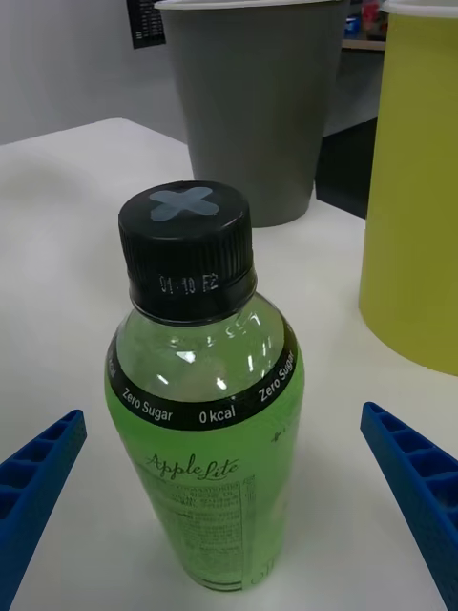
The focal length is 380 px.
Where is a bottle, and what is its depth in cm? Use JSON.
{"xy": [207, 393], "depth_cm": 9.2}
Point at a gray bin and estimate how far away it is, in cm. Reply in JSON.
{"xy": [255, 98], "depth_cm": 36.8}
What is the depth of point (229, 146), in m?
0.409
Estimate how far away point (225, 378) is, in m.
0.093
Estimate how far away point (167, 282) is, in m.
0.081
